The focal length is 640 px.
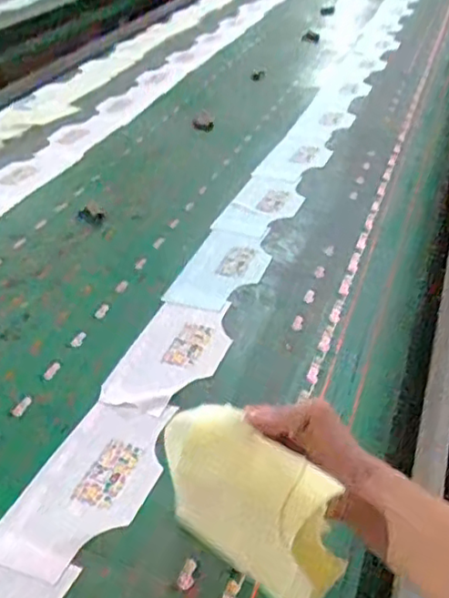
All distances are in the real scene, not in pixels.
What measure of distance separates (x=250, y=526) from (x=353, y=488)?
9.6cm

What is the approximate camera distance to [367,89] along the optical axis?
5.824ft

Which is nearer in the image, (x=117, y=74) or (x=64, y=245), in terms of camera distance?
(x=64, y=245)

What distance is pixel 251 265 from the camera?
3.688ft

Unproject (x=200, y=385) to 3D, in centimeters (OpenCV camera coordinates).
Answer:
(-3.3, 11.9, 86.7)

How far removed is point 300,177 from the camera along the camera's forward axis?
1.401 m

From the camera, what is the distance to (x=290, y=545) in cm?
49.4

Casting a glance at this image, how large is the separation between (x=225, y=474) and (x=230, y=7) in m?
1.991

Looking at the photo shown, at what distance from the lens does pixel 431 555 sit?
46.7cm

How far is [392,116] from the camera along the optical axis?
1714 millimetres

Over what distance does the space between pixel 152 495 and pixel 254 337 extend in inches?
12.34

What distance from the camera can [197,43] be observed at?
1.966 metres

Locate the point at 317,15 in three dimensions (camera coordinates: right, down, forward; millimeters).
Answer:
(313, -954, 2247)

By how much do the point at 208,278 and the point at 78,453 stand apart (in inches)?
16.76

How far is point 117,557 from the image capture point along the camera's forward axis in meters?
0.668

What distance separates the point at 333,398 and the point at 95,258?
1.664 ft

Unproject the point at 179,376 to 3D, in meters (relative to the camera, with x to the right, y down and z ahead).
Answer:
(-0.062, 0.108, 0.883)

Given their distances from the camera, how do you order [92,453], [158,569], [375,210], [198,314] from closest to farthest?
[158,569] → [92,453] → [198,314] → [375,210]

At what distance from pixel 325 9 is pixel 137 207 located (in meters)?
1.489

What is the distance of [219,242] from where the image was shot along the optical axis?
117.5cm

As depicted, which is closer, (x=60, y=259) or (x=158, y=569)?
(x=158, y=569)

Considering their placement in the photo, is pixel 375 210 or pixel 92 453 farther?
pixel 375 210

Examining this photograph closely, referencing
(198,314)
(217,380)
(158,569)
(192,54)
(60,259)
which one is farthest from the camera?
(192,54)
